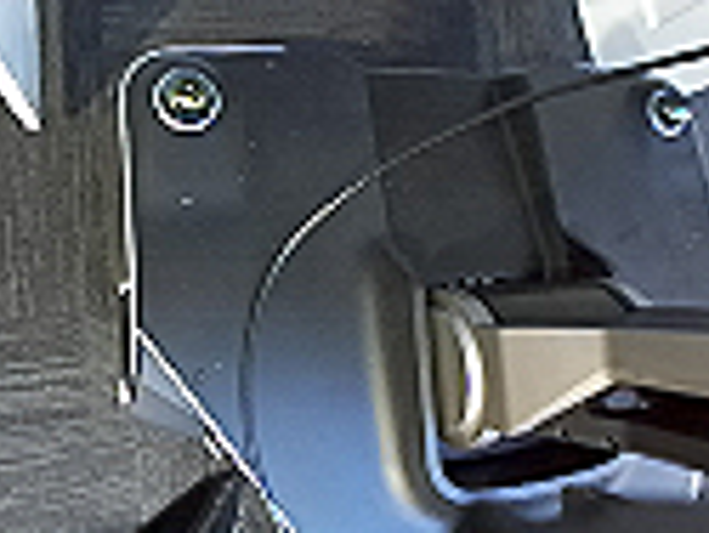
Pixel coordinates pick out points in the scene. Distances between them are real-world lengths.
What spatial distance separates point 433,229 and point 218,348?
24.6 cm

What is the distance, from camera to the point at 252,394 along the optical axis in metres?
0.39

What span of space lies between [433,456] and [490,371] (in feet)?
0.33

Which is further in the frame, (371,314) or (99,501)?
(99,501)

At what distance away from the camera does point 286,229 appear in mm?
432

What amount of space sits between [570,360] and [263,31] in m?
0.64

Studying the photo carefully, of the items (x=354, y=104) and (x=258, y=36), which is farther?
(x=258, y=36)

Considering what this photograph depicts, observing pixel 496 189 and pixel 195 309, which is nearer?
pixel 195 309

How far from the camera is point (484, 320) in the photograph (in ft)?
1.24

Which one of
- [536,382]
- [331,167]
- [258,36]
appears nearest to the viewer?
[536,382]

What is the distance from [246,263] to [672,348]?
0.29m

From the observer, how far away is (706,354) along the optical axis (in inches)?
9.97

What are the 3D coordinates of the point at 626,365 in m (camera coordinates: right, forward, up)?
(0.146, 0.287, -0.054)

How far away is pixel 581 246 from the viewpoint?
0.54 meters

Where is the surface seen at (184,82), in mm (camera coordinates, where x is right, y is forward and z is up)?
(-141, 415, 153)

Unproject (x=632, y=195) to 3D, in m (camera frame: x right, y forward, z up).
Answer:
(0.300, 0.586, 0.077)

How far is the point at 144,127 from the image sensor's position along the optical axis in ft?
1.33

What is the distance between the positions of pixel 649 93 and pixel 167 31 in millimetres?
610

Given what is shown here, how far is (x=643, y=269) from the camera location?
22.39 inches

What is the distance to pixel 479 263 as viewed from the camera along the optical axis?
1.717ft

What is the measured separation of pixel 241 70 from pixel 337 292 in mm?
214

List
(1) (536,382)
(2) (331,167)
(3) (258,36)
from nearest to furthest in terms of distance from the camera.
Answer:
1. (1) (536,382)
2. (2) (331,167)
3. (3) (258,36)

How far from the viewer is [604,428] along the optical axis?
306mm
